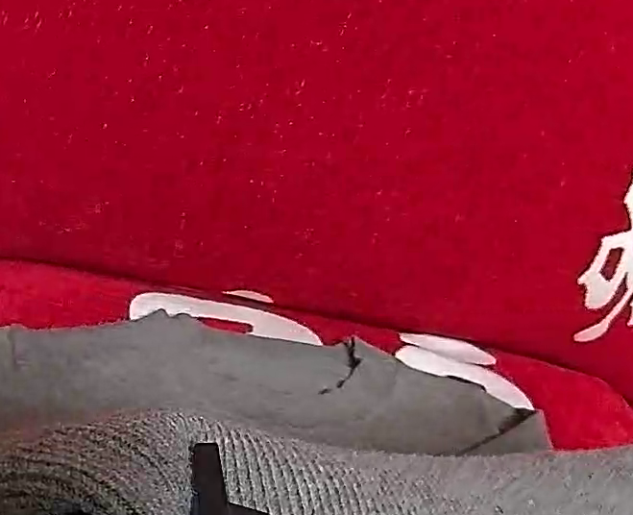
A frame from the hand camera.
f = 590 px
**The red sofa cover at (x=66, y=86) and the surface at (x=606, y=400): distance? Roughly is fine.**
Approx. 56 centimetres

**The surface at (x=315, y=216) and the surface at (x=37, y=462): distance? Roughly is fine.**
Approx. 29 centimetres

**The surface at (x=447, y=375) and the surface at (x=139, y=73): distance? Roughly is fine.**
Approx. 31 centimetres

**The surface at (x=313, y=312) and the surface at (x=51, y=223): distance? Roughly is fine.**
Approx. 20 centimetres

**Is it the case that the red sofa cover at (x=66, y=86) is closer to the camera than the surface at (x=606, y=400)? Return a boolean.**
True

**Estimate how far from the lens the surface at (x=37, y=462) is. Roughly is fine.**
Approx. 9 centimetres

